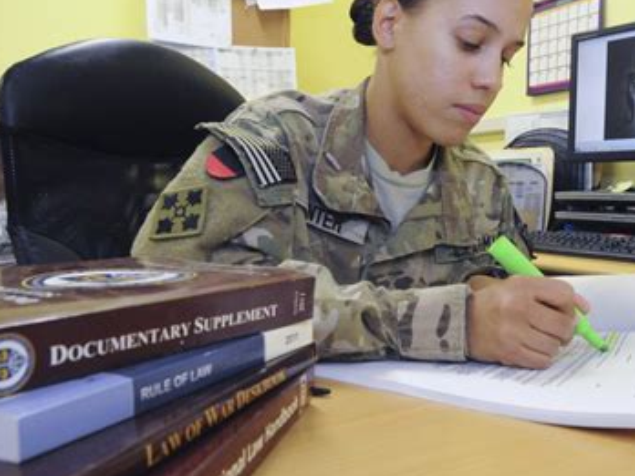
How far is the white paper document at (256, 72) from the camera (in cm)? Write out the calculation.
Edge pixels: (215, 71), (296, 71)
True size ~ 26.9 cm
Size in the image = 296 - 215 = 81 px
Focal length ~ 630 px
Distance = focal length * true size / size in the image = 630 * 26.9 / 81 = 209.2 cm
